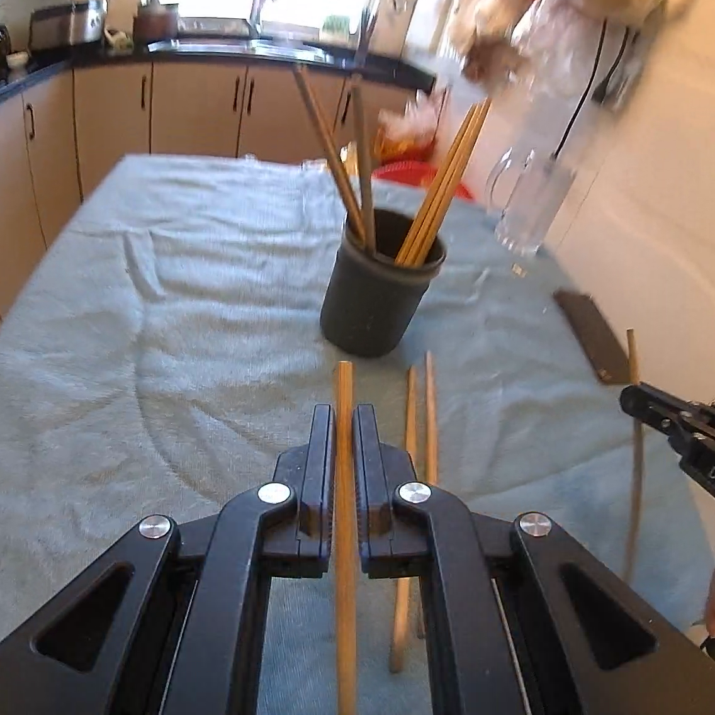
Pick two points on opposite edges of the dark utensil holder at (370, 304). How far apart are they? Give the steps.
Real size ≈ 12.2 cm
Opposite edges: (337, 345), (409, 217)
Size in the image = sqrt((409 - 337)^2 + (345 - 217)^2) = 147 px
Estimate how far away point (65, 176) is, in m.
1.201
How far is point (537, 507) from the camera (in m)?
0.250
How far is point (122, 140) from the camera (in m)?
1.264
